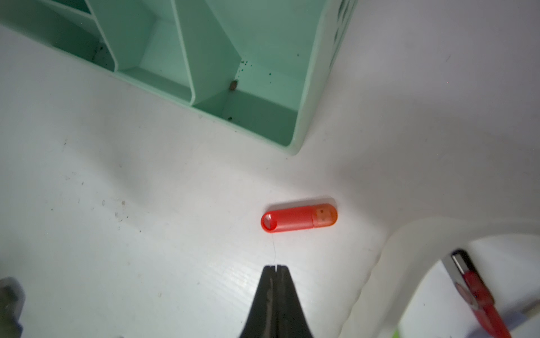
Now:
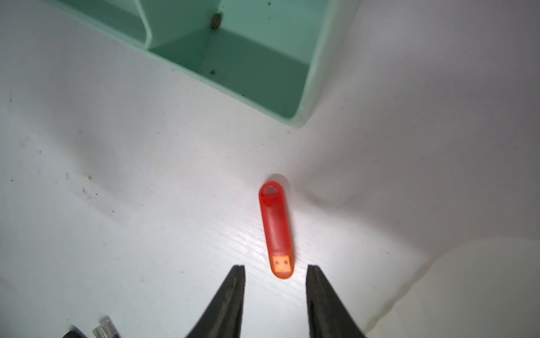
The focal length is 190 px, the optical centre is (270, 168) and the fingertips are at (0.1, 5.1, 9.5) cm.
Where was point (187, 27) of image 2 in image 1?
[215, 90]
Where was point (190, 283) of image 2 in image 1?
[205, 294]
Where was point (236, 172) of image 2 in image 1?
[246, 191]
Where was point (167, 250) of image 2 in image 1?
[185, 263]
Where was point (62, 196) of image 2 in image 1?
[96, 220]
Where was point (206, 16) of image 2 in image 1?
[227, 82]
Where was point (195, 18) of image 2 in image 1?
[220, 84]
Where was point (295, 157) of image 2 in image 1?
[292, 177]
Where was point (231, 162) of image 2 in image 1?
[242, 183]
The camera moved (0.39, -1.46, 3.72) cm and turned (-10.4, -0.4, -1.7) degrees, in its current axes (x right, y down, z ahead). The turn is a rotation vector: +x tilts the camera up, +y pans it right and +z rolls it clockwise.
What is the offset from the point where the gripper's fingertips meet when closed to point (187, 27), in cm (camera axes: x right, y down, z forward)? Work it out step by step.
In image 1: (215, 90)
Lens distortion: small
Corrected for the turn = (215, 90) rotated by (10.4, 0.4, 1.7) degrees = (214, 44)
Shift in x = 214 - 187 = 27 px
Pixels from centre = 214 - 270 = -56 px
Depth = (focal length * move right - pixels from centre * move ahead) / shift = (190 * 0.39 - (-56) * 3.72) / 27 = (74.1 - (-208.32)) / 27 = 282.42 / 27 = 10.5 cm
Right of the camera: about -4.6 cm
Down from the camera: about -7.3 cm
From the fingertips = (right, down, depth) - fingertips = (-4.6, -7.3, 10.5) - (0.1, 5.1, 9.5) = (-4.7, -12.4, 1.0) cm
Would closing now pinch that exact spot? no
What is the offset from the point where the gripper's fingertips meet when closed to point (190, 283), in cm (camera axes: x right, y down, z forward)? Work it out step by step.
In image 1: (205, 294)
Lens distortion: small
Corrected for the turn = (205, 294) rotated by (10.4, 0.4, 1.7) degrees = (210, 247)
Shift in y = 247 - 283 = -36 px
Pixels from centre = 247 - 168 = 79 px
Depth = (focal length * move down - pixels from centre * move ahead) / shift = (190 * (-1.46) - 79 * 3.72) / (-36) = (-277.4 - 293.88) / (-36) = -571.28 / (-36) = 15.9 cm
Right of the camera: about -6.7 cm
Down from the camera: about 9.0 cm
From the fingertips = (right, down, depth) - fingertips = (-6.7, 9.0, 15.9) - (0.1, 5.1, 9.5) = (-6.8, 3.9, 6.4) cm
Would closing now pinch that exact spot? no
